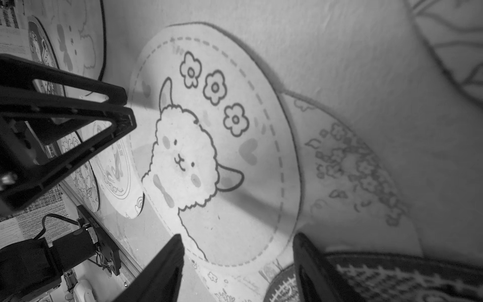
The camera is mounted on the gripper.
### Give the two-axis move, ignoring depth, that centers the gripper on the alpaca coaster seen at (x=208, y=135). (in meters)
Left 0.022 m, up 0.043 m

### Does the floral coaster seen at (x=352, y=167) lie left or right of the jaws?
Right

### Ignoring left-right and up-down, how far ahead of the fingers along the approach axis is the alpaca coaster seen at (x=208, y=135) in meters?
0.049 m

